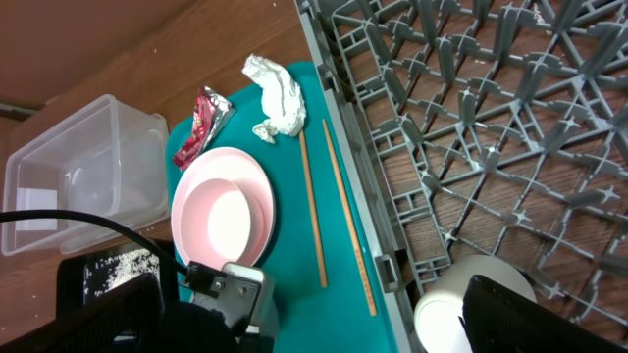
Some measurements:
Distance from the fingertips to the chopstick at (328, 137): 32.3 cm.
The side of the gripper that the dish rack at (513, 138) is on is the right.
Depth-wise, along the approach, the dish rack lies in front of the fingers by 22.1 cm.
For the fingertips to be even with the teal tray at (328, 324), the arm must advance 19.4 cm.
Lining the jaws up with the teal tray requires a translation of 1.9 cm to the right and 24.2 cm down.
